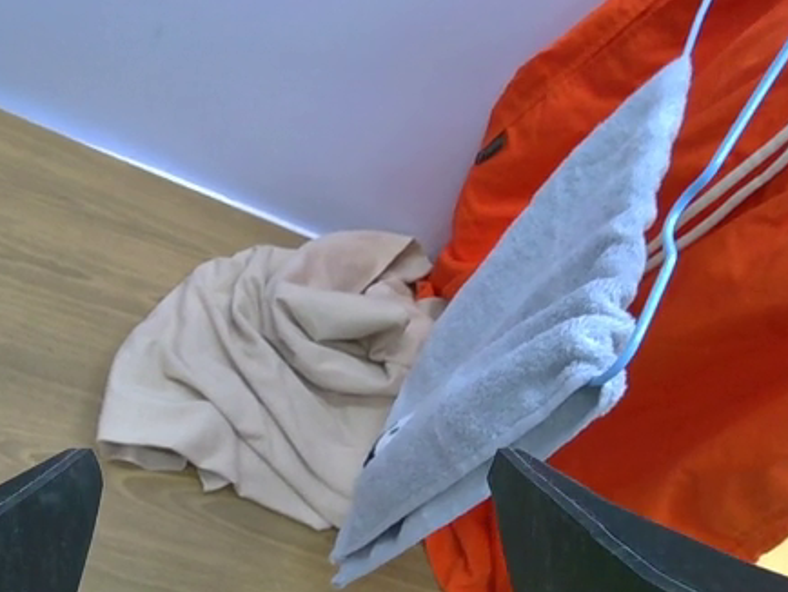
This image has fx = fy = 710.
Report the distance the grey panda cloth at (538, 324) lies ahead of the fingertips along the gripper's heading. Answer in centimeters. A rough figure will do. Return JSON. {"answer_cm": 13}
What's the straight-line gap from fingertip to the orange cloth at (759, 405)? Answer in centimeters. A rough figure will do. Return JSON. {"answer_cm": 31}
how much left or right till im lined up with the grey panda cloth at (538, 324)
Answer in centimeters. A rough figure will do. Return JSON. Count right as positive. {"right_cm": 10}
